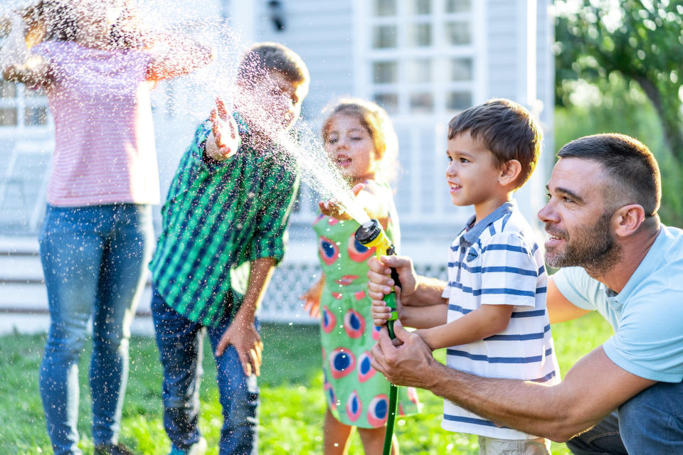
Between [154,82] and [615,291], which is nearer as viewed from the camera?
[615,291]

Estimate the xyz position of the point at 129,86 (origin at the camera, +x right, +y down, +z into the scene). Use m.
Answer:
(-0.76, -0.51, 2.46)

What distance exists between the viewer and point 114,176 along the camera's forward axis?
2457 mm

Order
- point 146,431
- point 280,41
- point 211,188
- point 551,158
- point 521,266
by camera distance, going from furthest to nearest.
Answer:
1. point 551,158
2. point 280,41
3. point 146,431
4. point 211,188
5. point 521,266

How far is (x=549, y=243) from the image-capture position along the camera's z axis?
6.64 feet

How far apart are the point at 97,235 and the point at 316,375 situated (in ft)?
7.39

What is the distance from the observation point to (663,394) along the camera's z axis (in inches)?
73.4

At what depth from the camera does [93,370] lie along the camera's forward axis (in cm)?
262

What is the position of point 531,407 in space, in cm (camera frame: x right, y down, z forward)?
(51, 49, 185)

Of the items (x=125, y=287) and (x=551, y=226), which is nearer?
(x=551, y=226)

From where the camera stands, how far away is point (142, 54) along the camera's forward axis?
8.00 ft

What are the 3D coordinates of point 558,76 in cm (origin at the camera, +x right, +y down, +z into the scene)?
(459, -319, 1439)

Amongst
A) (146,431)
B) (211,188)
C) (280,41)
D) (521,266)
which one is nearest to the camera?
(521,266)

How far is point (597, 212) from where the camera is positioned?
1.94 m

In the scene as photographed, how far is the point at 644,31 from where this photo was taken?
39.1 feet

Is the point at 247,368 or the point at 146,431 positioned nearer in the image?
the point at 247,368

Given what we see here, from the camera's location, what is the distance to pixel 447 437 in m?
3.27

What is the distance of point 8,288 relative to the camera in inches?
221

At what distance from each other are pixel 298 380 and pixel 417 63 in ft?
17.7

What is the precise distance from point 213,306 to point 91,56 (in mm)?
968

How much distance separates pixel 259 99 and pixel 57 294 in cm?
100

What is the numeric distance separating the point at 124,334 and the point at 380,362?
1124 millimetres

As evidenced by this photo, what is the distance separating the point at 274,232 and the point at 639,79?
13.9 meters
